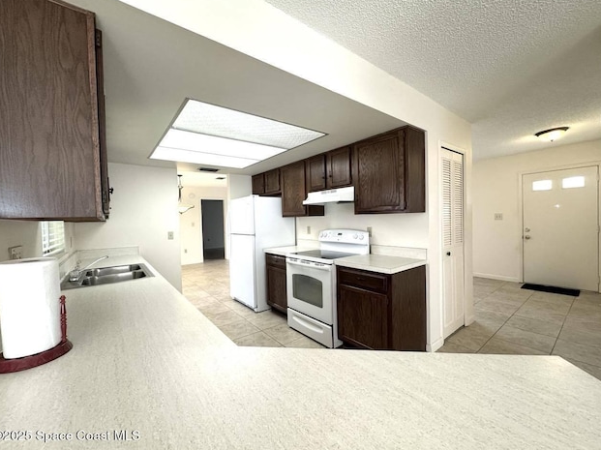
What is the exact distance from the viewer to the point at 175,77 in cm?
131

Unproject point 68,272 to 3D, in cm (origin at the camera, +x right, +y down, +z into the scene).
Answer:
(-195, 40, 212)

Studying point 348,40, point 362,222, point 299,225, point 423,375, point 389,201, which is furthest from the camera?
point 299,225

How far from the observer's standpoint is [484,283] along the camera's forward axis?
4624 millimetres

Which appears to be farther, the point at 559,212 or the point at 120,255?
the point at 559,212

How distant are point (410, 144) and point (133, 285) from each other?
2.38 metres

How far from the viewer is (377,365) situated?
0.74 metres

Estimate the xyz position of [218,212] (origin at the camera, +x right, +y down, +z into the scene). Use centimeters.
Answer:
(-344, -52, 1056)

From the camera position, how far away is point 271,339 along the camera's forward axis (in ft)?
8.79

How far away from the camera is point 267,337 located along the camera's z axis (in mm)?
2731

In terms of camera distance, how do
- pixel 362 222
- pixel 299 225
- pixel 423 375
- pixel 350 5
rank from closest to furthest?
1. pixel 423 375
2. pixel 350 5
3. pixel 362 222
4. pixel 299 225

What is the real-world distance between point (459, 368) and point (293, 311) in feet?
7.60

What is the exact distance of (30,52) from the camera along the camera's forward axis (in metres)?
0.73

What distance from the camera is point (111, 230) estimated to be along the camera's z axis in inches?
118

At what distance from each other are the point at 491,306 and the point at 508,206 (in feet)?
7.21

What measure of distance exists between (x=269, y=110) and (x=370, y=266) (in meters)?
1.43

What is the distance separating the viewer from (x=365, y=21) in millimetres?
1327

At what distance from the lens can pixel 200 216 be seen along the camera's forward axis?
7.42 m

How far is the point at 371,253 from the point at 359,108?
157 centimetres

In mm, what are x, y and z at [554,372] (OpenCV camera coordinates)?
(696, 404, 689)

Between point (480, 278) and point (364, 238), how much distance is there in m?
3.75

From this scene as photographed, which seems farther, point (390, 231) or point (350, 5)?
point (390, 231)

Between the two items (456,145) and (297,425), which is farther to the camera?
(456,145)
